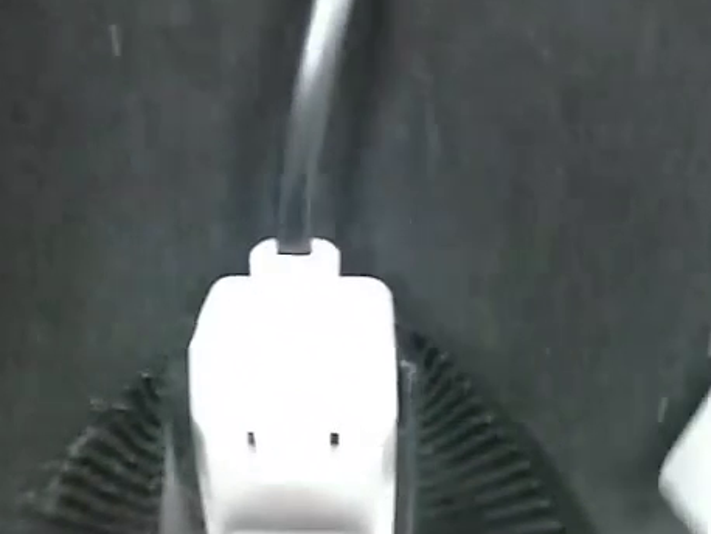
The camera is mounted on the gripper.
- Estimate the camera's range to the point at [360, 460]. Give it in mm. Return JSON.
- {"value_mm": 100}
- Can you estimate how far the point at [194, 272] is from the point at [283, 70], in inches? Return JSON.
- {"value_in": 1.5}
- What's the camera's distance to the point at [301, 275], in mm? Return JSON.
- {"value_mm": 107}
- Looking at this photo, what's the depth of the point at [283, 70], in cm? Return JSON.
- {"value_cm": 10.4}
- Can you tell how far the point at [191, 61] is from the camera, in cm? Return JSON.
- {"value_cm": 10.3}
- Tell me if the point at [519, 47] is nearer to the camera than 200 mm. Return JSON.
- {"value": true}
